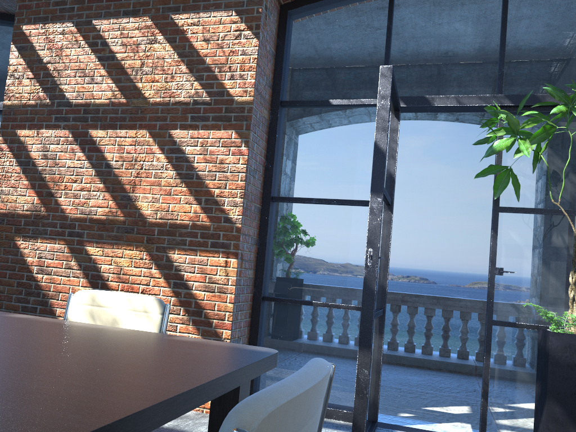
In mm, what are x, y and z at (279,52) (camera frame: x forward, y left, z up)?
(4229, 69, 1560)

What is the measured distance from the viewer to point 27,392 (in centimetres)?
98

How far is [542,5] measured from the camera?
3746mm

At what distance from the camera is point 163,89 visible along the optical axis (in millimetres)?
4054

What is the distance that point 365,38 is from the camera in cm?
411

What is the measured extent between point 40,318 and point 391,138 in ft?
8.79

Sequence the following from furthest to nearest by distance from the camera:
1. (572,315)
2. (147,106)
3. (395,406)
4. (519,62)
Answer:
1. (395,406)
2. (147,106)
3. (519,62)
4. (572,315)

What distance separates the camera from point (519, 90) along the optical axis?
3.73m

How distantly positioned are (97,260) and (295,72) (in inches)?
89.9

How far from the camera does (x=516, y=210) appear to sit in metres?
3.64

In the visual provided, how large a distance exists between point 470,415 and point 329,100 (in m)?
2.95

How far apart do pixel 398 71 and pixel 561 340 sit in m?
2.34

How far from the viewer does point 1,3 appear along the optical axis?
191 inches

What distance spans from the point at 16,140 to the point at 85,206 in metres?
0.98

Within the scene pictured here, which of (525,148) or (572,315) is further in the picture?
(525,148)

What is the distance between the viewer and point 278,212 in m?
4.18

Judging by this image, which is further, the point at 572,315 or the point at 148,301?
the point at 572,315

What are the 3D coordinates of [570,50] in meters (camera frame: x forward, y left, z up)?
(3.66, -2.07, 1.36)

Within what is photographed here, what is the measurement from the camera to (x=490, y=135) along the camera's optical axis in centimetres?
358

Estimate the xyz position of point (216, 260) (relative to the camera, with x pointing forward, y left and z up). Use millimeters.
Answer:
(3781, 544, -184)

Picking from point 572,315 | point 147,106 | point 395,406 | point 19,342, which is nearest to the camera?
point 19,342

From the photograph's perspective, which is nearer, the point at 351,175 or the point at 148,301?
the point at 148,301

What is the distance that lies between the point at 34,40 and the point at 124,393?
448cm
